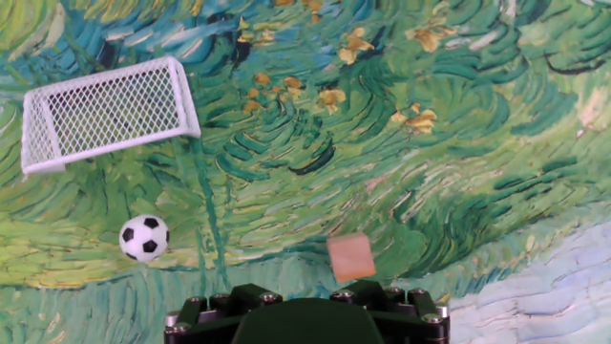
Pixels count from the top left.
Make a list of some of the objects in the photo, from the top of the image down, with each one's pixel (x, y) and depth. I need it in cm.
1. white toy soccer goal: [94, 115]; 34.3 cm
2. black and white soccer ball: [143, 238]; 31.7 cm
3. orange cube: [350, 254]; 33.1 cm

